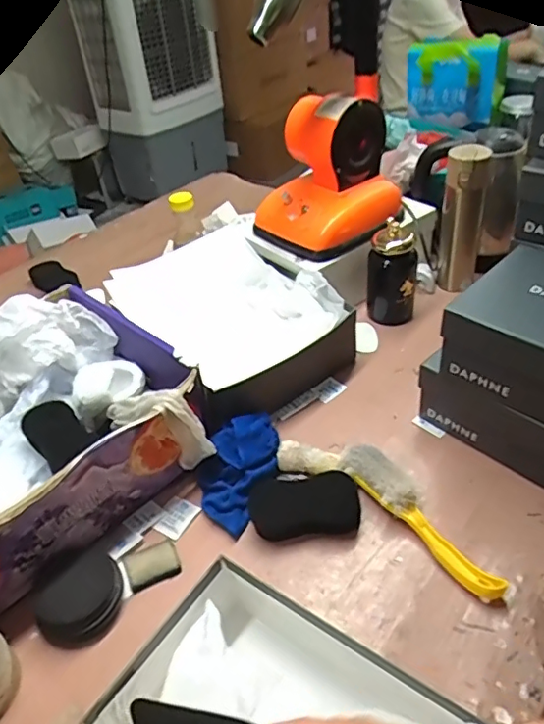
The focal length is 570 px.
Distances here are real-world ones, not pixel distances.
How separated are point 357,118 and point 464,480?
1.770ft

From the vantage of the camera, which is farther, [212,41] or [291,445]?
[212,41]

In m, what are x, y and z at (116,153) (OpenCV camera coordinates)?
(-0.738, -0.989, 2.710)

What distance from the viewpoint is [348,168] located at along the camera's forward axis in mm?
885

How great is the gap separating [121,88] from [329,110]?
1940 millimetres

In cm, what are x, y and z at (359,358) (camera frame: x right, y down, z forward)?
(13.7, -0.5, 88.9)

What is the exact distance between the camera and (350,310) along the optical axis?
821 mm

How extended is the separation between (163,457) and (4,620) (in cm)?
24.0

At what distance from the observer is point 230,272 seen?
36.21 inches

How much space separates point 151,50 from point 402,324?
2086 millimetres

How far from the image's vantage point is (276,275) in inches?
35.61

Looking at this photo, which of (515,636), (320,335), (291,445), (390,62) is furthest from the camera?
(390,62)

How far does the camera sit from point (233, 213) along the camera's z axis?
3.588 ft

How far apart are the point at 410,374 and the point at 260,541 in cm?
34.9

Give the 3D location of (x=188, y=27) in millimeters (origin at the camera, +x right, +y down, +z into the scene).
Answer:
(-356, -1416, 2420)

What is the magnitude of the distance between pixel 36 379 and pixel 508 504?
0.591 metres

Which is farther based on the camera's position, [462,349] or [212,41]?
[212,41]

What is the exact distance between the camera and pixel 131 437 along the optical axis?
63.4 cm

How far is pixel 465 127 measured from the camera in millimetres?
1110

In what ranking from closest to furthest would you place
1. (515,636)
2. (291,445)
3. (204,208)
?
1. (515,636)
2. (291,445)
3. (204,208)

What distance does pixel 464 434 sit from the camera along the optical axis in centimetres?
72.4

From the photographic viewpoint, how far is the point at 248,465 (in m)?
0.693

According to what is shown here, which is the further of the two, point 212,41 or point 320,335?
point 212,41
